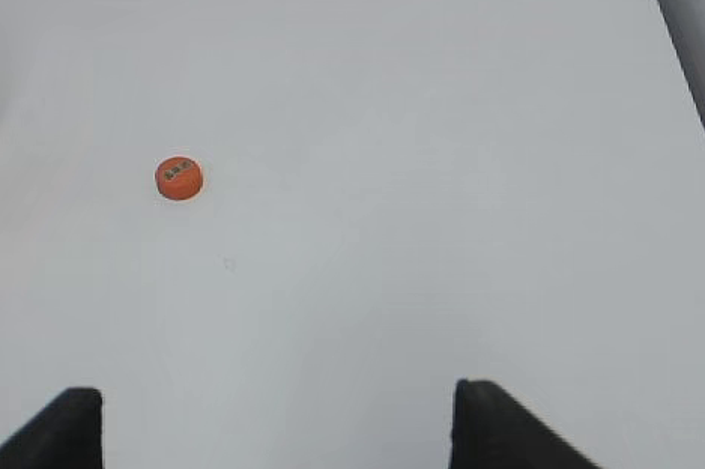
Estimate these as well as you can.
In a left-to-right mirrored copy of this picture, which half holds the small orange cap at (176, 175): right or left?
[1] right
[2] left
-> 1
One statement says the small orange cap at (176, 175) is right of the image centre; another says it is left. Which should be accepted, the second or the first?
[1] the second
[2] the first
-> 1
